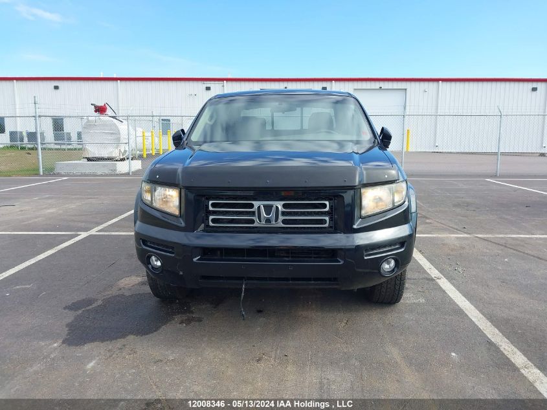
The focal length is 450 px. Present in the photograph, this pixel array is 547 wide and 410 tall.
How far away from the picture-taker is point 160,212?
319 cm

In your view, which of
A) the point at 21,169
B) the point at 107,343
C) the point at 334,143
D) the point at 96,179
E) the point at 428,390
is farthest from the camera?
the point at 21,169

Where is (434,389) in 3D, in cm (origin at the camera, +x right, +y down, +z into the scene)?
(92, 106, 258)

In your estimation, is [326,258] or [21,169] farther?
[21,169]

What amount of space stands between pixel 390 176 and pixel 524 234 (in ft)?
14.0

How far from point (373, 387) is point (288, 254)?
944mm

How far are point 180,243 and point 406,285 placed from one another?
2325 mm

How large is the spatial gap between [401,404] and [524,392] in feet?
2.39

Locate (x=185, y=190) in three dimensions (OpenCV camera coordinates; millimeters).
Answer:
(-601, -97, 3062)

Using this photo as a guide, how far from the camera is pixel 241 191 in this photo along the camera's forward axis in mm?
2969

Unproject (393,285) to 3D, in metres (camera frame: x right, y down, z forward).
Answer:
(0.96, 0.64, 3.59)

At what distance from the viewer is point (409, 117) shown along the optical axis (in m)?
29.1

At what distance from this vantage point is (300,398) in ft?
8.20

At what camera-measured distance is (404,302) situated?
3846 millimetres

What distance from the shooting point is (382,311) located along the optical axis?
3.65 metres

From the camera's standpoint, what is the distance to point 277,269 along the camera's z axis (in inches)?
116

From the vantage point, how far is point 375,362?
9.47ft

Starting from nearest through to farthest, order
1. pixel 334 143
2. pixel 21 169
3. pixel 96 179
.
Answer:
pixel 334 143, pixel 96 179, pixel 21 169

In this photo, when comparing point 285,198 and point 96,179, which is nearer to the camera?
point 285,198

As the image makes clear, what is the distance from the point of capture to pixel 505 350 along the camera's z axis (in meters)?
3.01

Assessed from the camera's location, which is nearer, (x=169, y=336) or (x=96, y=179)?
(x=169, y=336)

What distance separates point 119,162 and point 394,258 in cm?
1434

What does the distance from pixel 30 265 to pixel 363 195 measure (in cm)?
390
